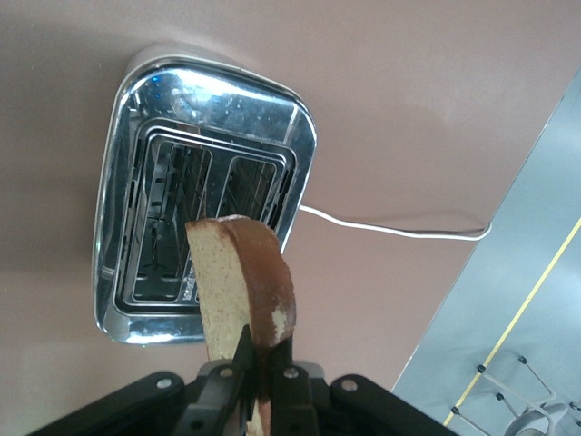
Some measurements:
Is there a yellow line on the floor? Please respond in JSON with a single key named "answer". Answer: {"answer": "yes"}
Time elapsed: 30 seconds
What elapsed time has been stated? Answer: 30 seconds
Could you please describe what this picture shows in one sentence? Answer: A black gripper holds a slice of bread beside a shiny metal toaster that rests on a plain brownish surface.
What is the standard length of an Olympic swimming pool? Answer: 50 metres
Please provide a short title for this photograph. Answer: Gripper Holding Bread Near a Toaster
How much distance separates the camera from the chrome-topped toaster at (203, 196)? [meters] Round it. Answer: 0.28
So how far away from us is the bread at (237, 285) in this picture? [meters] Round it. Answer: 0.16
